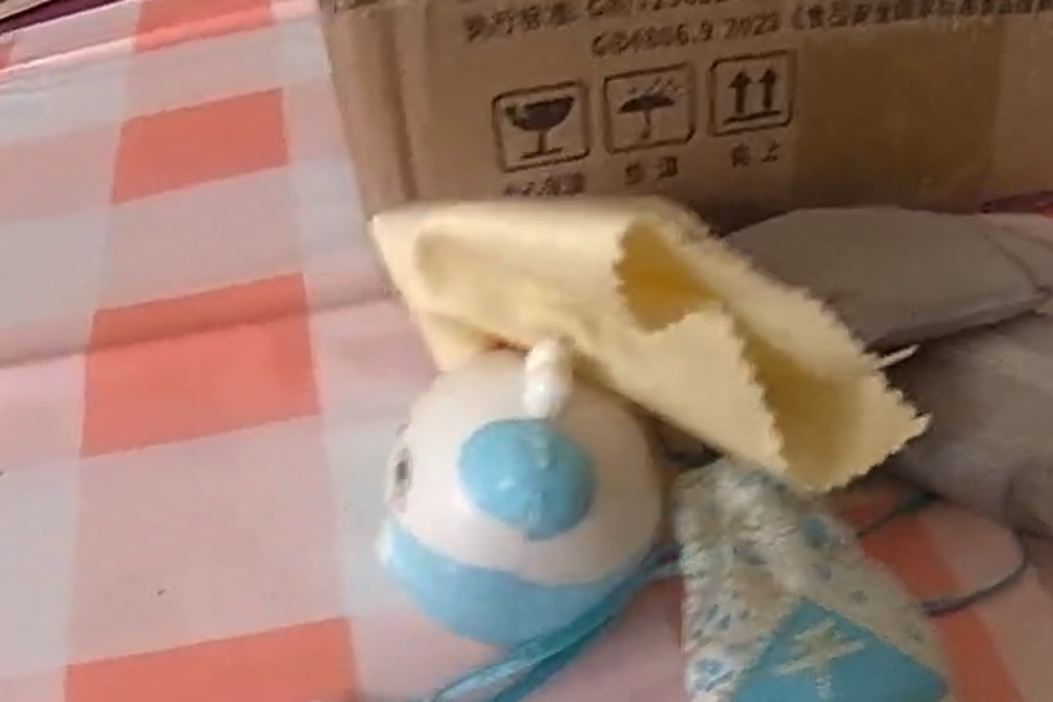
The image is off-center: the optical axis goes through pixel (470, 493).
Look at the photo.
If the camera's axes are x right, y down, z forward, what are the coordinates of the round blue-and-white toy relative to the camera, in m? 0.011, -0.002, 0.167
